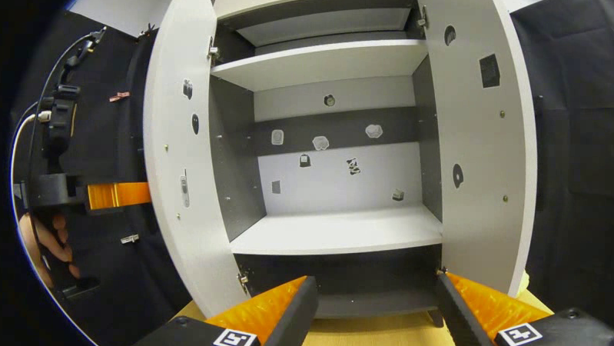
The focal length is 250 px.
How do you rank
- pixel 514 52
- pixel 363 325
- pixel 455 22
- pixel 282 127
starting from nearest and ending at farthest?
pixel 514 52, pixel 455 22, pixel 363 325, pixel 282 127

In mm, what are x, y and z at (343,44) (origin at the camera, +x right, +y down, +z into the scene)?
(56, -278, 412)

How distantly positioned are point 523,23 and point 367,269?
1.320 meters

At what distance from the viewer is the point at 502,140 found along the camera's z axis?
181mm

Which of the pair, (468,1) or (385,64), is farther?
(385,64)

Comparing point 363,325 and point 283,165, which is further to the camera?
point 283,165

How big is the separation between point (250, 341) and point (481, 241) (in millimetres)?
292

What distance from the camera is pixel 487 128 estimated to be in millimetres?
208

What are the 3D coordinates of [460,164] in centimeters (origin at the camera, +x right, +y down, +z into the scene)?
(21.7, -1.3, 30.1)

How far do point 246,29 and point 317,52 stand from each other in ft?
0.941

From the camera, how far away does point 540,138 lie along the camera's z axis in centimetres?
61.5

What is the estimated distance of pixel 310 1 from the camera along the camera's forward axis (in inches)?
16.45

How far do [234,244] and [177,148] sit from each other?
28.0 centimetres

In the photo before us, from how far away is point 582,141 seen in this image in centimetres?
42.7

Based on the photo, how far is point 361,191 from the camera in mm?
697

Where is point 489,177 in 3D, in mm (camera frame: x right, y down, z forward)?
(198, 7, 215)

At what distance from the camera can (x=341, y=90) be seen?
2.160 ft

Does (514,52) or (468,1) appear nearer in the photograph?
(514,52)

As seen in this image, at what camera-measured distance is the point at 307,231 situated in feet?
1.943

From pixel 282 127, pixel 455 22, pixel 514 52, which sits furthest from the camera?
pixel 282 127

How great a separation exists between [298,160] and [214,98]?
319 millimetres

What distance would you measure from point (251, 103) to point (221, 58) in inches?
8.30

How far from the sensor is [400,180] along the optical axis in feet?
2.174
